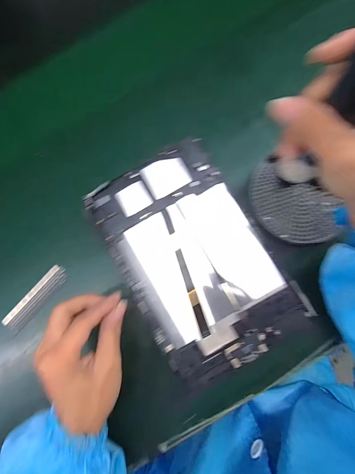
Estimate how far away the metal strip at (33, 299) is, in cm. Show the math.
Endpoints: (65, 268), (7, 328)
Actual size ≈ 9.8 cm
Apparent size = sqrt((65 - 7)^2 + (328 - 268)^2) = 83 px
Focal length ≈ 260 px
Depth = focal length * actual size / apparent size = 260 * 9.8 / 83 = 30.7 cm
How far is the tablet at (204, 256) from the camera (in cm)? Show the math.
Endpoints: (144, 165), (256, 360)
Actual size ≈ 24.8 cm
Apparent size = sqrt((256 - 144)^2 + (360 - 165)^2) = 225 px
Depth = focal length * actual size / apparent size = 260 * 24.8 / 225 = 28.7 cm
